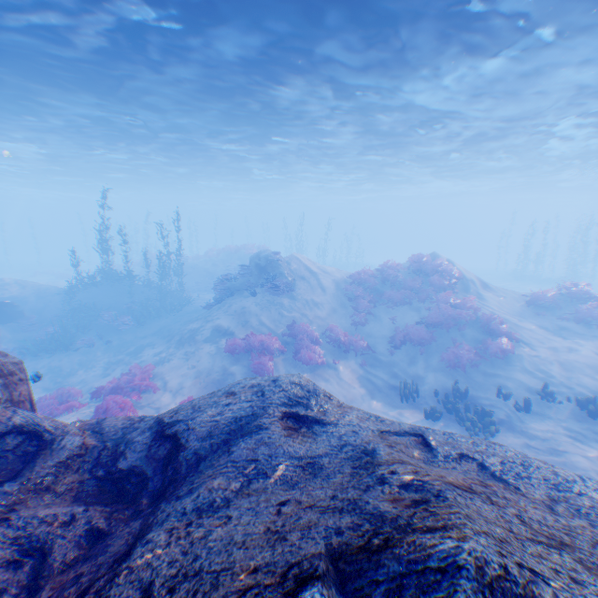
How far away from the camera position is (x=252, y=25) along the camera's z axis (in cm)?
997

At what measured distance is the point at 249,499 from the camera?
3467mm

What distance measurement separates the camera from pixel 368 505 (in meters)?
2.94

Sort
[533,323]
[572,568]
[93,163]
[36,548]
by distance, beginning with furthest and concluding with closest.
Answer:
1. [93,163]
2. [533,323]
3. [36,548]
4. [572,568]

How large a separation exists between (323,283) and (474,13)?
12.7 meters

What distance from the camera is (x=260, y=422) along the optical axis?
177 inches

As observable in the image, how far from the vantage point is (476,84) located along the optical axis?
45.7 feet

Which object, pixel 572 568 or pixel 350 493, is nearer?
pixel 572 568

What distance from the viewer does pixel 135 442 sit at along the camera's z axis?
176 inches

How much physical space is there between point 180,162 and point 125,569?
111 ft

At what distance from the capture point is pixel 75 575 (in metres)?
2.98

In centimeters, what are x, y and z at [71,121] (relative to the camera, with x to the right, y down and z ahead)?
(-1436, -1124, 1888)

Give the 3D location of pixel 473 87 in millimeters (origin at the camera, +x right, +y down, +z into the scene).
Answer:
(8278, -10053, 14203)

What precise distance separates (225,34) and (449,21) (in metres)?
7.50

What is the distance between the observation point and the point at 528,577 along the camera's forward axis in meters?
1.93

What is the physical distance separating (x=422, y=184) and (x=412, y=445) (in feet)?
156

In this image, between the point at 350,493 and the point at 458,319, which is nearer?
the point at 350,493

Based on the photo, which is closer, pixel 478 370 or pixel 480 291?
pixel 478 370

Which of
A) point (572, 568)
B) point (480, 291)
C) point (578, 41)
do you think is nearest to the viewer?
point (572, 568)

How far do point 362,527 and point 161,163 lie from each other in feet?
117

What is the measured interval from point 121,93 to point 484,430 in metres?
21.9

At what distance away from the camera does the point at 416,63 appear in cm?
1216

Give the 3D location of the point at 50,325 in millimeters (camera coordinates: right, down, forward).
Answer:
(-15466, 1660, 18641)
